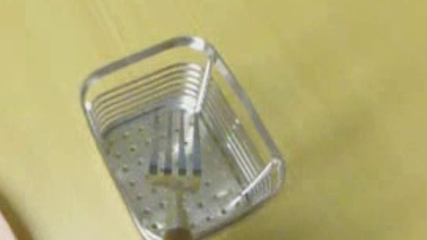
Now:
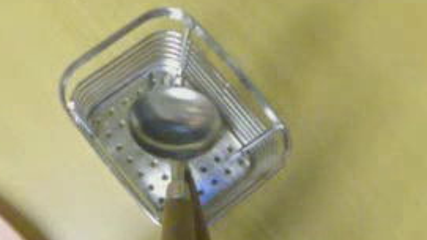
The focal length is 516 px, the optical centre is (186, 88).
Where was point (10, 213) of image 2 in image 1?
[8, 212]
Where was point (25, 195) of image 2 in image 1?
[27, 198]
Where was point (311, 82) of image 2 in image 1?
[320, 141]
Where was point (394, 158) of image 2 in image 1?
[388, 225]
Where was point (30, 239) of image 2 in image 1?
out of view
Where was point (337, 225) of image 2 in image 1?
out of view
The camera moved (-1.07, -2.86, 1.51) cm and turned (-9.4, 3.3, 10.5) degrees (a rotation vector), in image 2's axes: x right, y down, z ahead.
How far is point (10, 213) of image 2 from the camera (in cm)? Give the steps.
In image 1: (8, 212)
Lens distortion: too large to triangulate
Depth ≈ 31.6 cm
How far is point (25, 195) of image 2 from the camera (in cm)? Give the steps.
In image 1: (27, 198)
Lens distortion: too large to triangulate
Depth ≈ 32.1 cm
